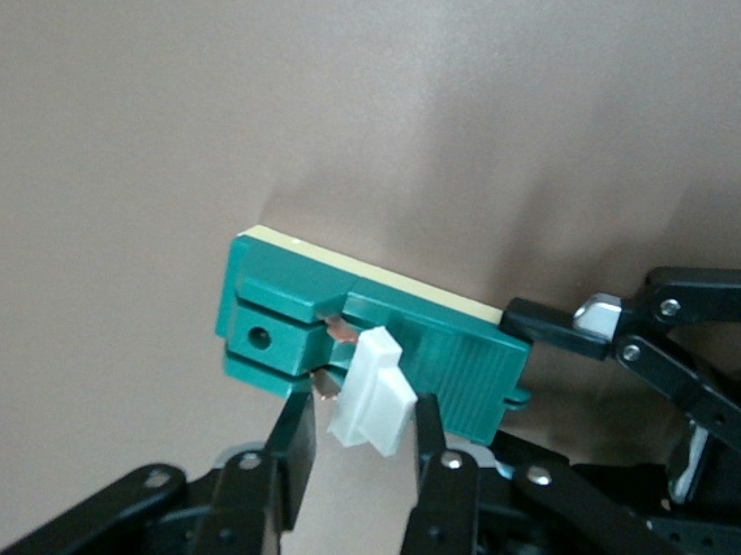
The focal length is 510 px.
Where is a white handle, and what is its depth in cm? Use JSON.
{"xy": [367, 390], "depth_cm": 16.1}
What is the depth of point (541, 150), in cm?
18.2
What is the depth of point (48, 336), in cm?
25.2
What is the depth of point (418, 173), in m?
0.19
